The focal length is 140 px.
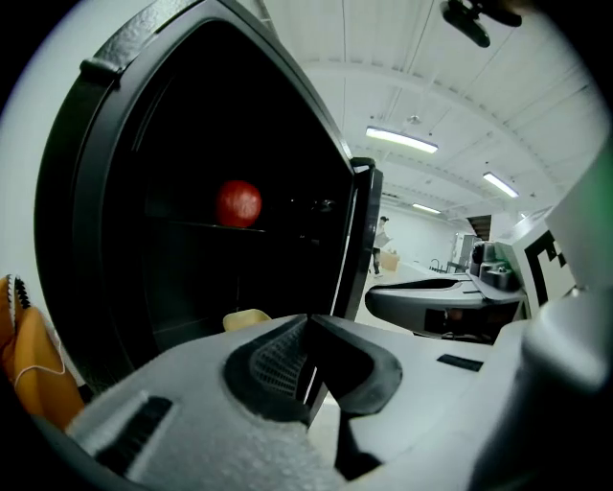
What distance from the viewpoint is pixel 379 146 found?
8.373 feet

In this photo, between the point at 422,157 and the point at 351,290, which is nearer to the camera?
the point at 351,290

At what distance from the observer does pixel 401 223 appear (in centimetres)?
474.7

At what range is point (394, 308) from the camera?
0.321ft

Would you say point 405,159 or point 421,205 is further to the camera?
point 421,205

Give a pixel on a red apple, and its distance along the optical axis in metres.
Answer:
(238,204), 0.192 metres

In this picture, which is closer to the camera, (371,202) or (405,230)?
(371,202)

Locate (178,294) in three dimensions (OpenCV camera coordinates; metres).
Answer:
(-0.318, 0.123, 0.281)

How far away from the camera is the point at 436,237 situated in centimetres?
428.0

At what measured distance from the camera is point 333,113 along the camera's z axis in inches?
76.06

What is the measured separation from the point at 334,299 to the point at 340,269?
2.83 inches

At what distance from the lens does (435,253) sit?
4.216m

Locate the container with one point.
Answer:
(248, 318)

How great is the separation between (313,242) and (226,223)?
0.183 meters

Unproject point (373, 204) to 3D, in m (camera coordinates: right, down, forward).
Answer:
(0.139, -0.085, 0.278)

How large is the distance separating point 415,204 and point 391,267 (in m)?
2.788

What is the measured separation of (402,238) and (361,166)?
5.555 meters

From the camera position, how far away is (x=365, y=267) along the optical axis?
0.298 meters

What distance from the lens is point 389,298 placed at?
0.102 meters
